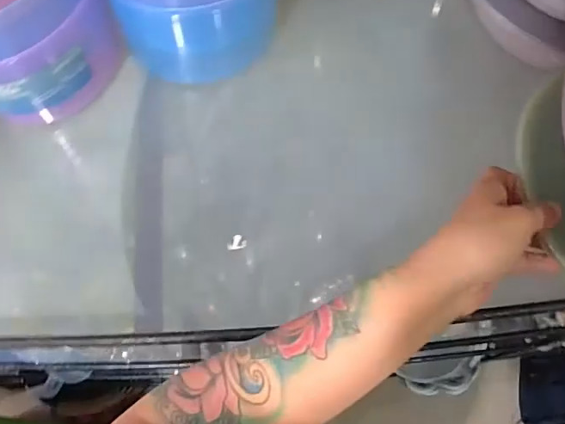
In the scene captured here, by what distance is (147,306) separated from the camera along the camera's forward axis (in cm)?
42.5

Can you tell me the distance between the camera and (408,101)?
2.438ft

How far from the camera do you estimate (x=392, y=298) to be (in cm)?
32.1

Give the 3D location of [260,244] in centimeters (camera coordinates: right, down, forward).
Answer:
(-2.8, 4.3, 69.1)

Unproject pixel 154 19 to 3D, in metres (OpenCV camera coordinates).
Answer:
(-0.112, -0.176, 0.449)

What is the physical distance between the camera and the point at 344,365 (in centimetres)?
31.4

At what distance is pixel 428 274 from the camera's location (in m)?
0.322

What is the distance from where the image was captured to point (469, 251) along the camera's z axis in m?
0.323

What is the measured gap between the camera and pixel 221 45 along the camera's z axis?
500mm

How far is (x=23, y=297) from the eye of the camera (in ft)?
1.849

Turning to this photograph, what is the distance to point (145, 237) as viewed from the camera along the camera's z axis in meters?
0.450
